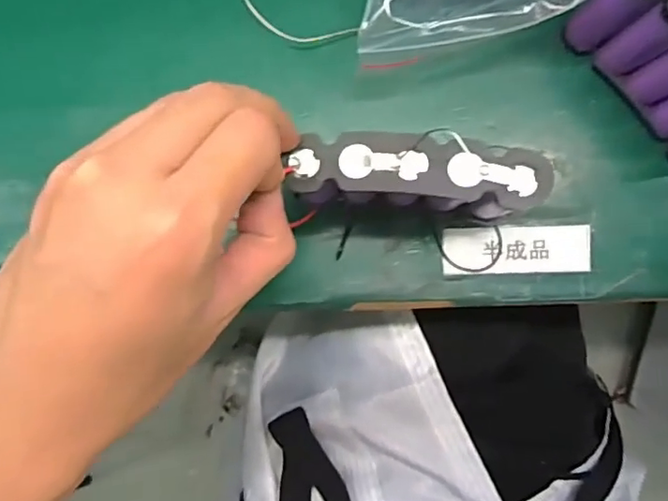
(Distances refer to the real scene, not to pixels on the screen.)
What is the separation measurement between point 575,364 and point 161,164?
451 mm

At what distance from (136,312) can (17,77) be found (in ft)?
0.819

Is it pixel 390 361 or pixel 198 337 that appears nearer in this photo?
pixel 198 337

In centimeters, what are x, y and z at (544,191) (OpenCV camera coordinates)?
(8.2, -2.2, 22.9)

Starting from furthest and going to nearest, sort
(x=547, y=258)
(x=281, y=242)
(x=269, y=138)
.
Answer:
(x=547, y=258) → (x=281, y=242) → (x=269, y=138)

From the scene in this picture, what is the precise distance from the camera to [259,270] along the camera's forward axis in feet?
0.680

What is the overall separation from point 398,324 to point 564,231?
0.160m

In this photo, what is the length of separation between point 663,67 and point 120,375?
0.965 ft

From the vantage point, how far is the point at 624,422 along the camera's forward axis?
103.6cm

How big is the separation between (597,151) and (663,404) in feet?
2.683

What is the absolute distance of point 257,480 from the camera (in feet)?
1.579

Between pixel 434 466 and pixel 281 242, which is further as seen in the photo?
pixel 434 466

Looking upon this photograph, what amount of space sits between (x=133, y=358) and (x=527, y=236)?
23.4cm

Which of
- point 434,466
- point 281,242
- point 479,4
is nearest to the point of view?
point 281,242

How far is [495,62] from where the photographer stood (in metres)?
0.333

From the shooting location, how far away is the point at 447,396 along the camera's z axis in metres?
0.434

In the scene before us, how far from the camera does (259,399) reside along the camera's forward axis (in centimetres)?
50.9

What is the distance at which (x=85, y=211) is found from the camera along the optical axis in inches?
5.94

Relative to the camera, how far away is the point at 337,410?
0.445 metres

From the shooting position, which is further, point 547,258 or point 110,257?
point 547,258

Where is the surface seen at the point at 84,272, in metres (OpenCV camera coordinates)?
(-0.067, 0.006, 0.149)

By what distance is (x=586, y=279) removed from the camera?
1.063 feet

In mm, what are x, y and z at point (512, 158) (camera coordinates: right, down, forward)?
(70, -36, 232)
